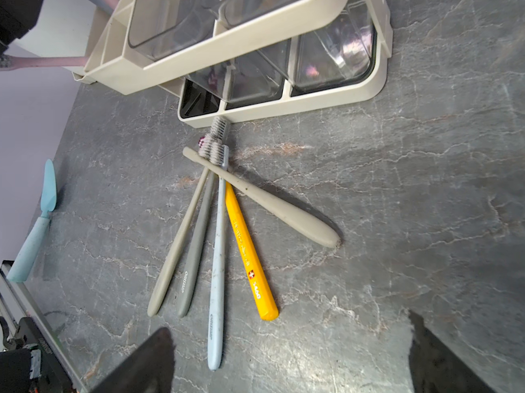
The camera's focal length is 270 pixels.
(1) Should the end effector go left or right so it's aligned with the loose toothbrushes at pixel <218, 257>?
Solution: Left, judging by the image.
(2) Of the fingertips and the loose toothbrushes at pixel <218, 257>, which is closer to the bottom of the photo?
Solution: The fingertips are closer to the bottom edge than the loose toothbrushes at pixel <218, 257>.
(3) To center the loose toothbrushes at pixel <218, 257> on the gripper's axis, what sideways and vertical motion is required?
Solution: It's 0.06 m left and 0.07 m down.
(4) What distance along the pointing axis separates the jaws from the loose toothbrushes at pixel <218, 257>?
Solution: 0.13 m forward.
